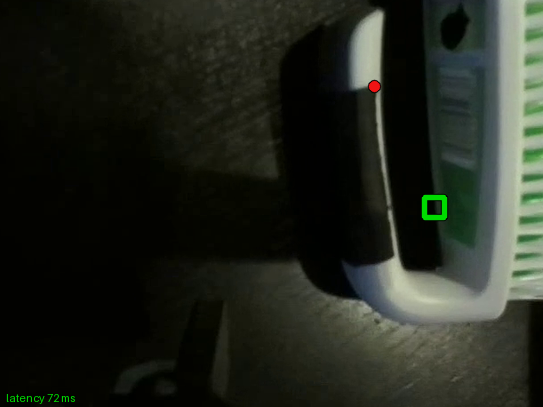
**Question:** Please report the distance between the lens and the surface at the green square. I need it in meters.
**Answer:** 0.203

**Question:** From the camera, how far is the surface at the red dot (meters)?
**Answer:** 0.162

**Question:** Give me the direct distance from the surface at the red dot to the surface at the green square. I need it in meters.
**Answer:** 0.057

